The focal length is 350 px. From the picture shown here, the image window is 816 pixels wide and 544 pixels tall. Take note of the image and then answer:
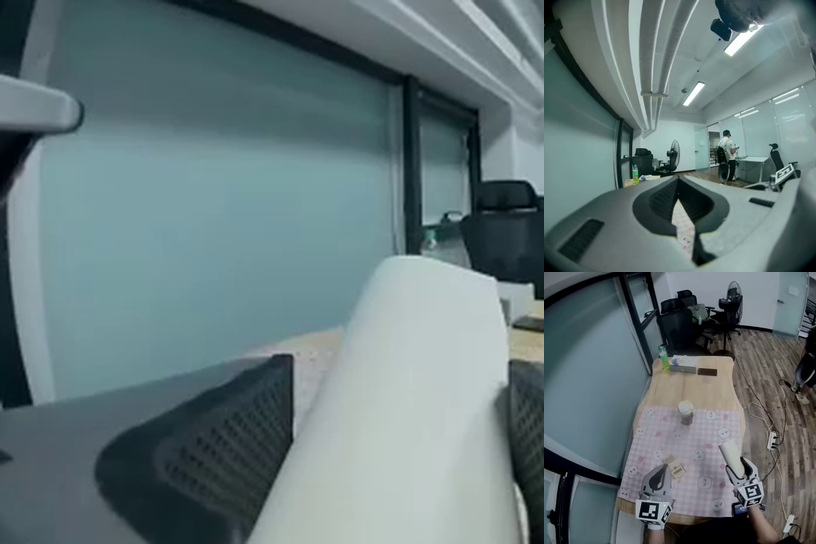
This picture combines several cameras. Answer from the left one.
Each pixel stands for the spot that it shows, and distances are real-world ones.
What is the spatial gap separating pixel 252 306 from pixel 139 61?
0.866 meters

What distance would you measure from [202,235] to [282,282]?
36.0 centimetres

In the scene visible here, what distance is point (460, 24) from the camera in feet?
4.005

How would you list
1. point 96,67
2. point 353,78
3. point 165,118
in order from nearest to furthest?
1. point 96,67
2. point 165,118
3. point 353,78

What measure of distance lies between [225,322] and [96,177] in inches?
23.64

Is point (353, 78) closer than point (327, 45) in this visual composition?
No

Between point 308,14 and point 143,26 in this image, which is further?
point 308,14

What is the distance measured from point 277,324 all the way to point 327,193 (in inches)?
21.97

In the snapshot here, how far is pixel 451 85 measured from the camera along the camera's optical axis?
62.40 inches

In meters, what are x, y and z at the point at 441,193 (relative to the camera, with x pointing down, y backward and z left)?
(-0.455, -1.923, -1.006)

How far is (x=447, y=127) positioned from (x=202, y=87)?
5.178 feet

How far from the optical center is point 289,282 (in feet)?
4.594

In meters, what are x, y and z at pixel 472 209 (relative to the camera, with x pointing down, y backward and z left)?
(-0.389, -2.116, -1.344)

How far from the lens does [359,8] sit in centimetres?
96.0

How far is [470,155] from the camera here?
6.630 ft

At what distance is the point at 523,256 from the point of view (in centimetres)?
143.7

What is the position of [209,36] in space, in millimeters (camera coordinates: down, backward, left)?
(-758, -1066, 259)

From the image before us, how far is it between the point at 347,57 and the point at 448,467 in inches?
62.65

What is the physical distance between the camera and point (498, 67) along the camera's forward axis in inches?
62.76

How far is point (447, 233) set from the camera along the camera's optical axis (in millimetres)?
1923

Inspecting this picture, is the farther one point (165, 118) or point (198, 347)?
point (198, 347)

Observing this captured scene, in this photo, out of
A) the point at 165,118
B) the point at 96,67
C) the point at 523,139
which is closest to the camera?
the point at 96,67

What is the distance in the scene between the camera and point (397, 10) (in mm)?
1054
